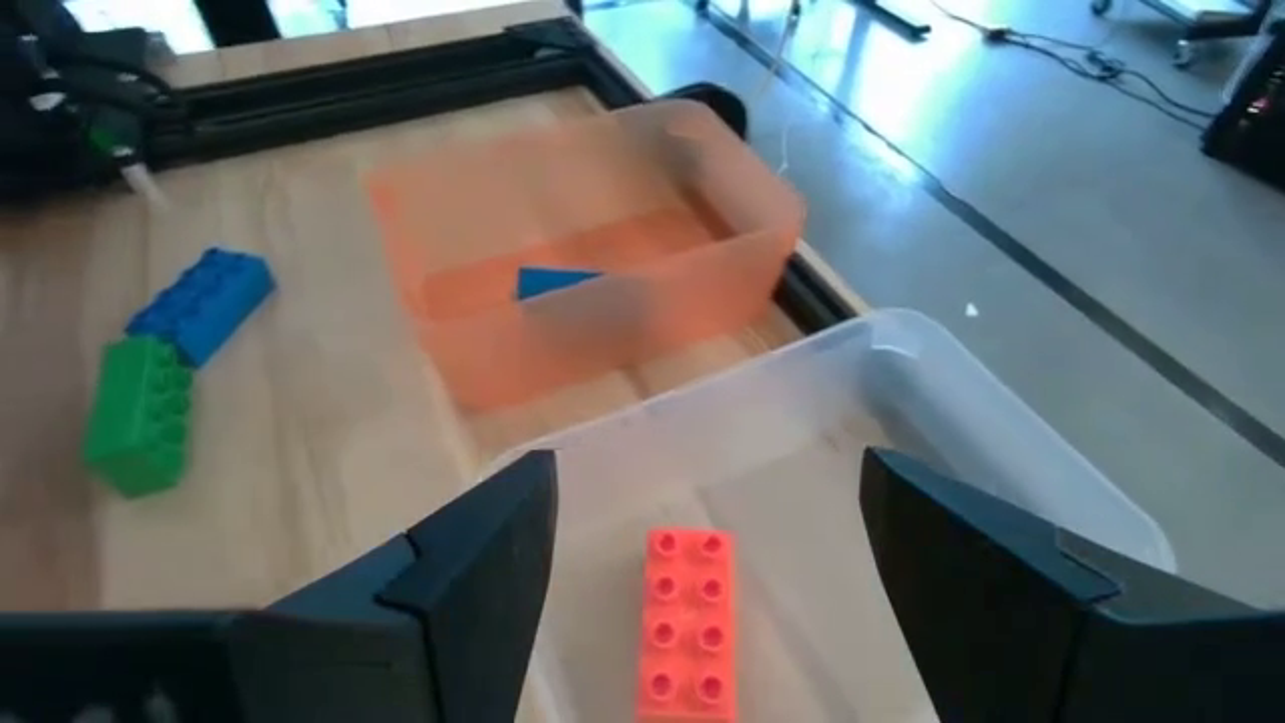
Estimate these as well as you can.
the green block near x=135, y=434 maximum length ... 70 mm
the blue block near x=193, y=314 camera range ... 312 mm
